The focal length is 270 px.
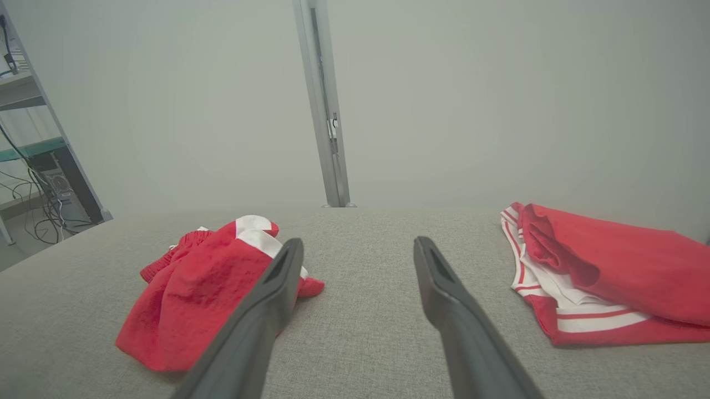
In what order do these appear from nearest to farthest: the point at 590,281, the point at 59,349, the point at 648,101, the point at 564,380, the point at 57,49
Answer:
the point at 564,380
the point at 590,281
the point at 59,349
the point at 648,101
the point at 57,49

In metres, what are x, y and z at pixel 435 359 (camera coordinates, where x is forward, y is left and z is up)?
(0.202, -0.060, -0.103)

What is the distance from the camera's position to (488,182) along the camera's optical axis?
0.705 m

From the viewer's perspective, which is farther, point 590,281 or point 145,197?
point 145,197

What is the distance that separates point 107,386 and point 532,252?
16.14 inches

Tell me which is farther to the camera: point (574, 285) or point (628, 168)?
point (628, 168)

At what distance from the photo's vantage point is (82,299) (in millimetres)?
314

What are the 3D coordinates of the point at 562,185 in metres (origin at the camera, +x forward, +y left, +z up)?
(0.662, -0.511, 0.088)

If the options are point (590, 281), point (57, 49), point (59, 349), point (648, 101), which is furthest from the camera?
point (57, 49)

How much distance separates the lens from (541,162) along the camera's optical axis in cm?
65.2

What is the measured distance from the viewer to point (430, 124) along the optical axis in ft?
2.218

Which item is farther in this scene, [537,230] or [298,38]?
[298,38]

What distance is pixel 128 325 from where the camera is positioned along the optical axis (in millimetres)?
206

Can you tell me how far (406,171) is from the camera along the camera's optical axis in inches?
29.40

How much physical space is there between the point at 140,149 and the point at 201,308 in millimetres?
967

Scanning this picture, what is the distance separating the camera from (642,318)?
203mm

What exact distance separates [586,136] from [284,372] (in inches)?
30.08

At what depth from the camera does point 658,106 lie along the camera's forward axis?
0.540 metres

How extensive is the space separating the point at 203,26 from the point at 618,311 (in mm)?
947

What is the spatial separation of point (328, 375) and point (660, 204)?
2.874 ft

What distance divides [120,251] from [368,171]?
57.1 cm

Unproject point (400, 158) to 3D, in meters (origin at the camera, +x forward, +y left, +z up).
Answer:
(0.734, -0.122, 0.170)

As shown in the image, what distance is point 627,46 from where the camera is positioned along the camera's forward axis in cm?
51.3
